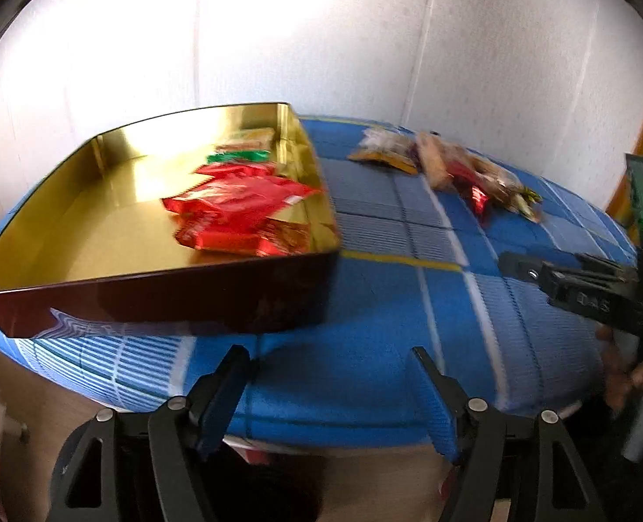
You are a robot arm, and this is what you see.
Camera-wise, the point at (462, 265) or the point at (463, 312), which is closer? Looks like the point at (463, 312).
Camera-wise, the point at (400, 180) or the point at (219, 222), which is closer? Looks like the point at (219, 222).
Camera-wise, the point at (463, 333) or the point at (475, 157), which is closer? Looks like the point at (463, 333).
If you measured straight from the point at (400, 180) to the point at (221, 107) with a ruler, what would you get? Somewhere around 23.0 centimeters.
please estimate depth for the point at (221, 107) Its depth is about 27.3 centimeters.
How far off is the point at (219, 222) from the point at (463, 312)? Close to 16.1 centimeters.
